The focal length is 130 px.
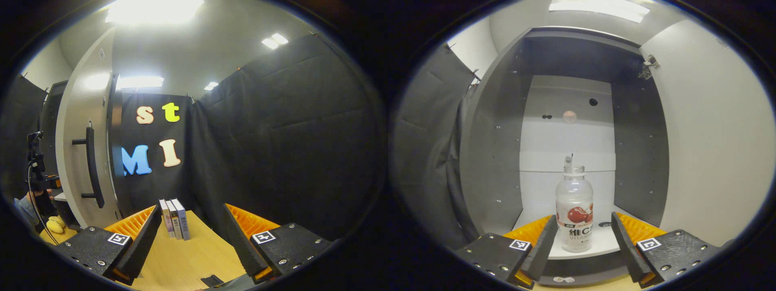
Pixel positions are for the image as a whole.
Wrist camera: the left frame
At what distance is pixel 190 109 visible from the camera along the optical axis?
4.384 ft

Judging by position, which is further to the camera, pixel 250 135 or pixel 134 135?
pixel 134 135

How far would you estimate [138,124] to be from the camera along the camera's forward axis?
1.09 meters

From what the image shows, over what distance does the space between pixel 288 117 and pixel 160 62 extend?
2.24 m

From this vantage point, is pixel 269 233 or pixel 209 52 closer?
pixel 269 233

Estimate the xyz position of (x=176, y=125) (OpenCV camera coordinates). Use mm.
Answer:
(-174, -221, 1226)

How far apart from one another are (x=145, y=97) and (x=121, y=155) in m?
0.87

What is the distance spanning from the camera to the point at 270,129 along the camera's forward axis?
59.8 centimetres

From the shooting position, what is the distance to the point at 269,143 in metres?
0.61

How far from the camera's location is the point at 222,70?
2082mm

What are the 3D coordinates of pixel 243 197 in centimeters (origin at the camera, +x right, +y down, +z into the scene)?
(31.6, 36.8, 71.1)

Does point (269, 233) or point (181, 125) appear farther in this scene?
point (181, 125)

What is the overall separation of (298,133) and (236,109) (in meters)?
0.46

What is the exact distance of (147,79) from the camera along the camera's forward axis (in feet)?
6.92

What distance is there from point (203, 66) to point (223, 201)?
2420mm

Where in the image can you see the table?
[182,259]

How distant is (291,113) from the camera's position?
1.617 ft

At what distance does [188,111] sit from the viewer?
133.0 cm
